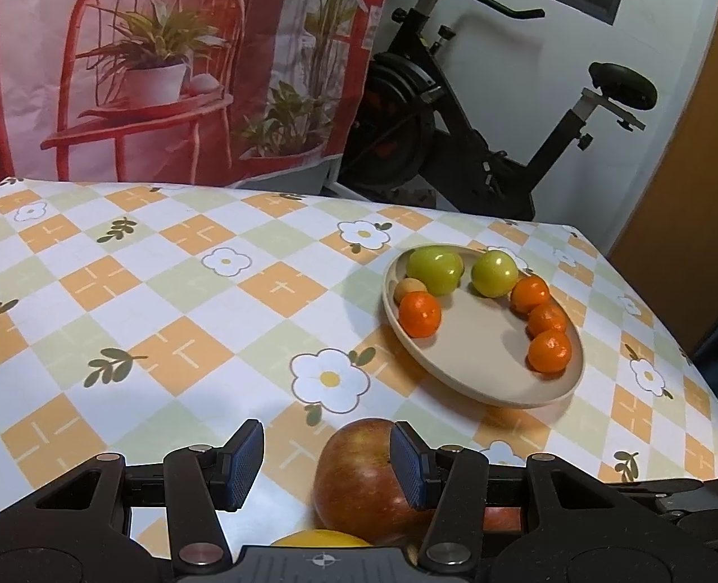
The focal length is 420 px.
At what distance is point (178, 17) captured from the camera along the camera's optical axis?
0.636 meters

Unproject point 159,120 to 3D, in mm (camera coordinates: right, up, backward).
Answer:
(-401, 364, -748)

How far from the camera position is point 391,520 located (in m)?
0.172

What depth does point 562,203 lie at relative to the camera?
4.520ft

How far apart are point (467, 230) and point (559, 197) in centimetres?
107.0

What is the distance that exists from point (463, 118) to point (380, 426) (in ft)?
3.978

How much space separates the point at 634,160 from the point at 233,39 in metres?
1.255

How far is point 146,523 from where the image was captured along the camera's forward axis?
0.575 ft

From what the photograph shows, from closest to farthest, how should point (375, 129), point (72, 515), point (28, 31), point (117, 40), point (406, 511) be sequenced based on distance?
1. point (72, 515)
2. point (406, 511)
3. point (28, 31)
4. point (117, 40)
5. point (375, 129)

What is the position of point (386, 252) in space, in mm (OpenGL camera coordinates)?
(28, 40, -432)

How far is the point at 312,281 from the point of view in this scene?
0.366 meters

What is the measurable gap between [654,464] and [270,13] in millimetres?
1059

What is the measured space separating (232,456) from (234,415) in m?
0.155

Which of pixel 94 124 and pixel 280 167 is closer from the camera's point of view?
pixel 94 124

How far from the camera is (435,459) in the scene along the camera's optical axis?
10.6cm

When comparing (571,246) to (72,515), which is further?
(571,246)

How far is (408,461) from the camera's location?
0.114m

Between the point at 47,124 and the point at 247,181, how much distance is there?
1.940 feet

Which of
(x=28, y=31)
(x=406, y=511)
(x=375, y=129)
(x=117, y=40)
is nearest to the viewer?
(x=406, y=511)

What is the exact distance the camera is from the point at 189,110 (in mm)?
797

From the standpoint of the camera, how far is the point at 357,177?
4.912 feet

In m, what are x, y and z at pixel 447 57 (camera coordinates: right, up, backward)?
(0.346, 0.888, -1.388)

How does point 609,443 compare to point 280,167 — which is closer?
point 609,443
